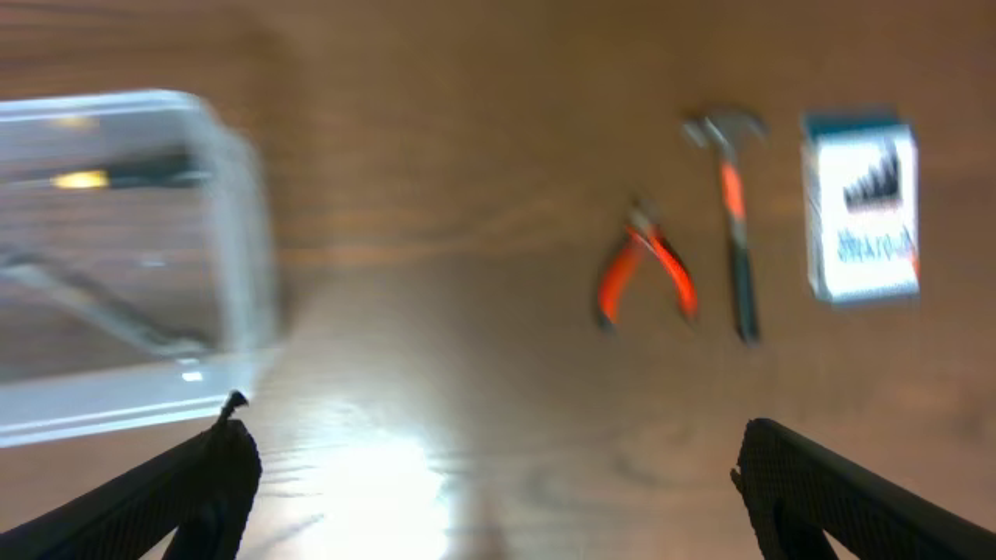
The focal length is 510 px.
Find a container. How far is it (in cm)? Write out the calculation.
Pixel: (140, 318)
Opposite edges: (137, 90), (137, 425)
Apparent size = 425 - 90 = 335 px
Physical size ~ 24.9 cm
Depth = focal length * physical size / apparent size = 510 * 24.9 / 335 = 37.9 cm
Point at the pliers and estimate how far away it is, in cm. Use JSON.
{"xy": [645, 238], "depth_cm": 39.9}
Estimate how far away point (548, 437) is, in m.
0.411
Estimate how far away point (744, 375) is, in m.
0.419
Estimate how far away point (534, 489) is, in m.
0.415
